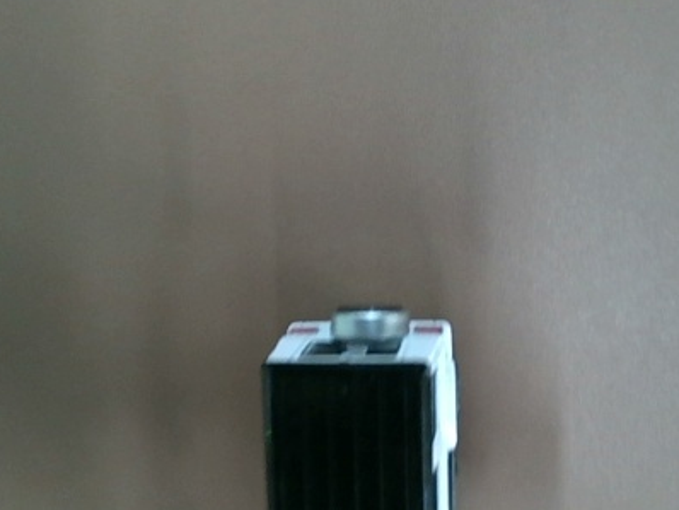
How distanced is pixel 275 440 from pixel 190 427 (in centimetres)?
7.3

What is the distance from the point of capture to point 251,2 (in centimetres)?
21.9

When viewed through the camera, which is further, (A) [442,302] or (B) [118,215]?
(B) [118,215]

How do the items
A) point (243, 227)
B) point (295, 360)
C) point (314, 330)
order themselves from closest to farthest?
1. point (295, 360)
2. point (314, 330)
3. point (243, 227)

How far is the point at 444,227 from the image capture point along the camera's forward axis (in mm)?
208

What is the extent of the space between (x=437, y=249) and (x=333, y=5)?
0.083 m

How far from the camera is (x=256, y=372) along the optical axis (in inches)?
8.62

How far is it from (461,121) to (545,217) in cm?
3.9

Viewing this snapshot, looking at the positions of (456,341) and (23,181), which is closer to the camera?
(456,341)

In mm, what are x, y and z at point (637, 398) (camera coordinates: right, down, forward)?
(92, 44, 196)

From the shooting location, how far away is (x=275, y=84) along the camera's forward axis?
0.715 ft

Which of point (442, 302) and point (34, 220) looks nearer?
point (442, 302)

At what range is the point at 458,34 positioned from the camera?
0.680ft

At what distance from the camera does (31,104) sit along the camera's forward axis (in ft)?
0.768

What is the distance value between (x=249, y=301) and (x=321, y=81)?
0.243 feet

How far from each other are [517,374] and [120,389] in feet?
0.440

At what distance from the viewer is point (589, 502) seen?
0.652 feet

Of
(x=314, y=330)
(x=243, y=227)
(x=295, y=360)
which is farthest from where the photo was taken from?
(x=243, y=227)

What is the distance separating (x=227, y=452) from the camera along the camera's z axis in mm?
221

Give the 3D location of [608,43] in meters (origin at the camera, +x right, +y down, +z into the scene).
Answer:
(0.080, -0.063, 0.199)

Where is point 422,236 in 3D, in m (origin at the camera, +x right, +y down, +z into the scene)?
(0.026, -0.006, 0.209)

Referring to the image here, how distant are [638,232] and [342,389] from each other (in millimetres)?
106

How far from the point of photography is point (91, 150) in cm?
23.0
